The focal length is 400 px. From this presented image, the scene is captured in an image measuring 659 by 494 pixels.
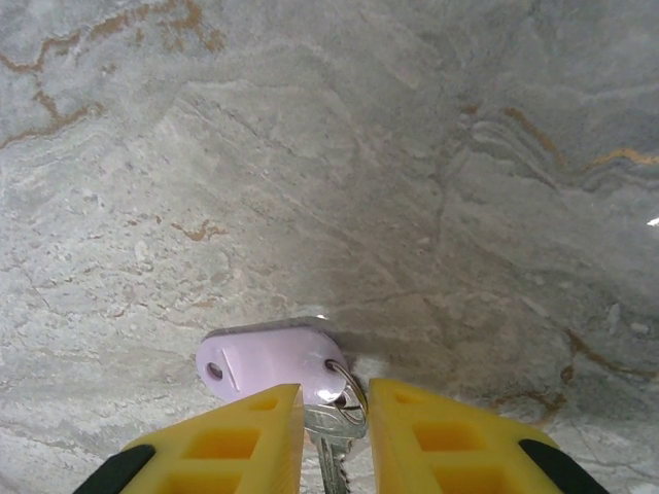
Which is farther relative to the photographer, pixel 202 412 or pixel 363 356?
pixel 202 412

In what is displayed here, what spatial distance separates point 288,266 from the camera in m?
0.098

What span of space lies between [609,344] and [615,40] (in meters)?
0.055

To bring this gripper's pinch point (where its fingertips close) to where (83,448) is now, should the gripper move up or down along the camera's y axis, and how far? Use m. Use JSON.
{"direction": "down", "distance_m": 0.049}

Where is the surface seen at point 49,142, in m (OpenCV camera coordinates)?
(-0.078, -0.029, 0.110)

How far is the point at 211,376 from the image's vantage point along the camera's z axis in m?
0.117

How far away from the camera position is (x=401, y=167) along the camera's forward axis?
80 mm

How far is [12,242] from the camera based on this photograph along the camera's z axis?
13.2 cm

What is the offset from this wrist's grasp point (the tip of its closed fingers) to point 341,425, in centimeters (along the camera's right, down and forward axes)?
(0.2, 1.3, 1.6)

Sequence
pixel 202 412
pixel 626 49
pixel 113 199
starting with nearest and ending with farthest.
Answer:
pixel 626 49
pixel 113 199
pixel 202 412

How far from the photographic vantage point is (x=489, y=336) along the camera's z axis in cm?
8.7

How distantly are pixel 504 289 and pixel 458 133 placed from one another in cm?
3.3

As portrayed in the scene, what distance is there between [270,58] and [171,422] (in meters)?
0.123

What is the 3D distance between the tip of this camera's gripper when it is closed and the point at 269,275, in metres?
0.034

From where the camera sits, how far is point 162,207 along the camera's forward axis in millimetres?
105

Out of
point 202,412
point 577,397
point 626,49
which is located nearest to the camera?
point 626,49

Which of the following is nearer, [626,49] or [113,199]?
[626,49]

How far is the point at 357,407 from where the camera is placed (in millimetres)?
105

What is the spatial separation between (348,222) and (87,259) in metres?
0.086

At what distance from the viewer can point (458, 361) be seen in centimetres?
9.2

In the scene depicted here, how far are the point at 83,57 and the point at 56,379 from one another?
12.3cm

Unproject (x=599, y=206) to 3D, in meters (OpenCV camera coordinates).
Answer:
(0.047, -0.007, 0.070)

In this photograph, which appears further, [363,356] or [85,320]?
[85,320]

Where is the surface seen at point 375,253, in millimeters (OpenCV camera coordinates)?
(10, 1, 89)

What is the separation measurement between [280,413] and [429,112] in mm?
63

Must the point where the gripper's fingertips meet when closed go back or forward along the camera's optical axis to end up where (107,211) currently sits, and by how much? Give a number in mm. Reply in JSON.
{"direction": "forward", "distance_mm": 19}

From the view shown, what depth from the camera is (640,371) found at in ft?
0.257
